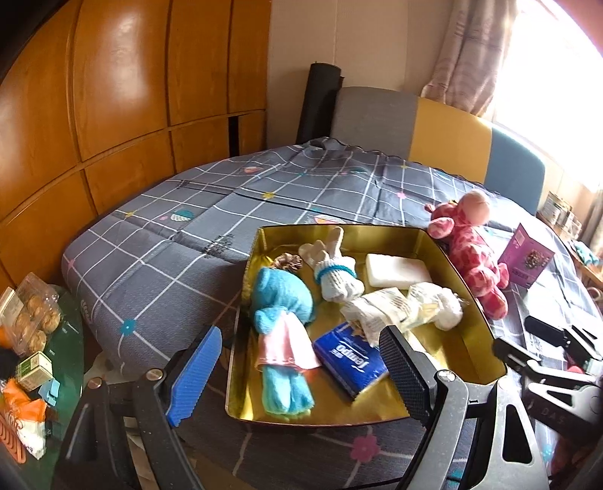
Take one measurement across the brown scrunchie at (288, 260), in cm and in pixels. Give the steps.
True span ≈ 4.0 cm
Edge pixels: (274, 258), (302, 265)
Span in pixels = √((302 - 274)² + (265 - 258)²) = 29 px
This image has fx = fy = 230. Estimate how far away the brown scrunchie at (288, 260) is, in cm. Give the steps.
Depth = focal length × true span / span in pixels = 230 × 4.0 / 29 = 31.7 cm
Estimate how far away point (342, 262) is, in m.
0.280
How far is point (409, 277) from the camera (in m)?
0.297
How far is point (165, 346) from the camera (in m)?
0.230
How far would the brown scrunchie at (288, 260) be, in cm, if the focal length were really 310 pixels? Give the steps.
Depth = focal length × true span / span in pixels = 310 × 4.0 / 29 = 42.8 cm
